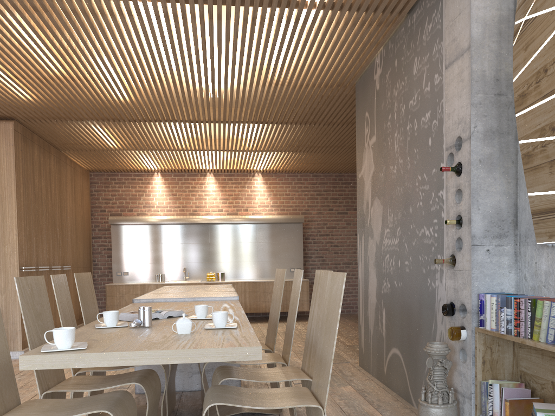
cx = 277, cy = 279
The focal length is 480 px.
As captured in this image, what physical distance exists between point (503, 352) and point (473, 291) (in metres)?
0.44

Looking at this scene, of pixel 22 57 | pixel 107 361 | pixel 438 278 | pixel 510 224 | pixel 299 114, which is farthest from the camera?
pixel 299 114

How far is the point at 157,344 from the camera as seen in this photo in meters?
2.17

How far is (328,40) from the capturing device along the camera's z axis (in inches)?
171

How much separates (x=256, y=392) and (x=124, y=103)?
487 centimetres

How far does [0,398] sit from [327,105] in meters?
5.29

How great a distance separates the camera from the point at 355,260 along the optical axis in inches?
435

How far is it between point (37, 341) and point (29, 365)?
2.90 feet

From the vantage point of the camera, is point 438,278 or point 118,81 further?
point 118,81

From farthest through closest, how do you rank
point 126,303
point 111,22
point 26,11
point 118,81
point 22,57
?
point 126,303 → point 118,81 → point 22,57 → point 111,22 → point 26,11

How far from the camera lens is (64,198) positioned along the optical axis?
8.42 meters

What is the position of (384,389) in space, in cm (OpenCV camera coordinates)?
(102, 106, 456)

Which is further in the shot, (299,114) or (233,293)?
(299,114)

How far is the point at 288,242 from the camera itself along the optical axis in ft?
34.2

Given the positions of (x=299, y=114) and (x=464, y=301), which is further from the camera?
(x=299, y=114)

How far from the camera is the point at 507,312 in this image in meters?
2.74

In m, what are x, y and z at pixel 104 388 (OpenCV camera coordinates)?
(-0.98, 0.61, 2.68)

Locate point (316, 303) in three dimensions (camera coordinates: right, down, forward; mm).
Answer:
(251, 156, 3076)

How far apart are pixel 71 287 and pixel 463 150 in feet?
24.8

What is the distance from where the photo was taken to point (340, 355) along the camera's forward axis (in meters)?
6.26

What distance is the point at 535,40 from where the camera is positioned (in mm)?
2466

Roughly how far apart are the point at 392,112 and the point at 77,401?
3.55 meters

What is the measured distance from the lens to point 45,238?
294 inches
